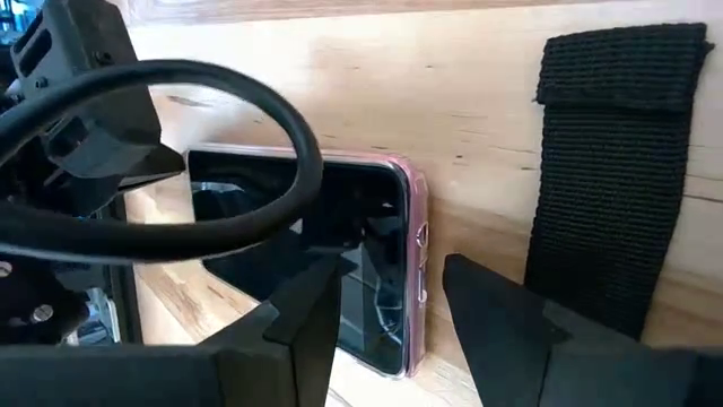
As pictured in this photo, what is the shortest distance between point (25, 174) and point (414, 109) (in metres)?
0.161

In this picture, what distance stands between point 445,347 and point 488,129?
2.74 inches

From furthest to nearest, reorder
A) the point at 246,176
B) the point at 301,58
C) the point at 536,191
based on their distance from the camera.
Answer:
1. the point at 246,176
2. the point at 301,58
3. the point at 536,191

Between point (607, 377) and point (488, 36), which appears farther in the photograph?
point (488, 36)

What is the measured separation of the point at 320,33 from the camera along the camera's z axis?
0.426 feet

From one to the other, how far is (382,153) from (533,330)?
0.074 metres

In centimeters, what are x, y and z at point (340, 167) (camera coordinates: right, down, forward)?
(-0.8, -1.3, 12.1)

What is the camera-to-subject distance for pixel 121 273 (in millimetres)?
375

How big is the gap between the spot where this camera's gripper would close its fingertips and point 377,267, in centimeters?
1.0

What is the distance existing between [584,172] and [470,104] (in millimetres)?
33

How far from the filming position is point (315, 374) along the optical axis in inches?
2.84

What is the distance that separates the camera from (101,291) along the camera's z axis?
1.226 ft

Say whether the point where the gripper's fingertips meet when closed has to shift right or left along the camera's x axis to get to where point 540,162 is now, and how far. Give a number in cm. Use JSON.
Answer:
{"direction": "right", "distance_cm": 3.3}

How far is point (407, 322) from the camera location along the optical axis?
0.114 meters

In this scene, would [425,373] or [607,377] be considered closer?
[607,377]

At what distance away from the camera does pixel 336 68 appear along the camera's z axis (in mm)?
128

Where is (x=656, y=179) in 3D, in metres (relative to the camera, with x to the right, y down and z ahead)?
(0.059, -0.006, 0.073)

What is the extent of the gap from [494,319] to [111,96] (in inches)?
5.10

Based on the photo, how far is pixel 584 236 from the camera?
83 mm

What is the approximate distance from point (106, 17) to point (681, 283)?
0.182 metres

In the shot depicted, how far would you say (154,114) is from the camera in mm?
129

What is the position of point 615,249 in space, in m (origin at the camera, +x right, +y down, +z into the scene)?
(0.056, 0.009, 0.080)

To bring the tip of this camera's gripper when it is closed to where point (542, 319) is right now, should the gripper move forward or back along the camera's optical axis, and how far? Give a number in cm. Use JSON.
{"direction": "back", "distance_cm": 4.3}

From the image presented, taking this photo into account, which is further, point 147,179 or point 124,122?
point 147,179

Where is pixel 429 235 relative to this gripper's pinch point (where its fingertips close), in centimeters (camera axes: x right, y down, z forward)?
(1.0, -1.0, 0.5)

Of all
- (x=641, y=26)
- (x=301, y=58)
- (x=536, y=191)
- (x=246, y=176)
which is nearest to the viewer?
(x=641, y=26)

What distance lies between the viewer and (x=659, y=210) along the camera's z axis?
0.074 metres
